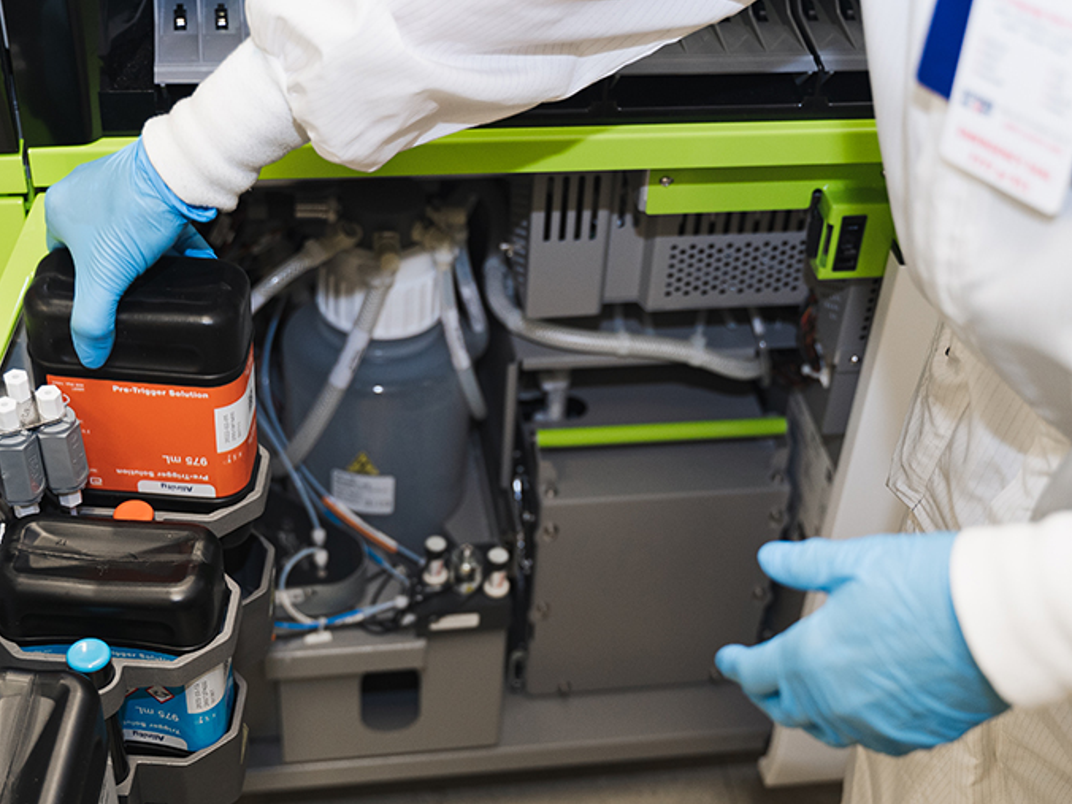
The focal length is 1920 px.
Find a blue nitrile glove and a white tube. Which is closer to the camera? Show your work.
Blue nitrile glove: at (868, 646), depth ≈ 101.4 cm
White tube: at (604, 340), depth ≈ 153.6 cm
Compare the depths: 101.4 < 153.6
Closer: blue nitrile glove
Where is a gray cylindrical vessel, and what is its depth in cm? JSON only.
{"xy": [382, 424], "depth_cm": 155.9}
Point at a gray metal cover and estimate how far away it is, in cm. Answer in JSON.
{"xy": [646, 249], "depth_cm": 146.8}
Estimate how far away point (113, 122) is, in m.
1.301
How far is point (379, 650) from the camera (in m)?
1.573
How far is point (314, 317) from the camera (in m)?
1.546
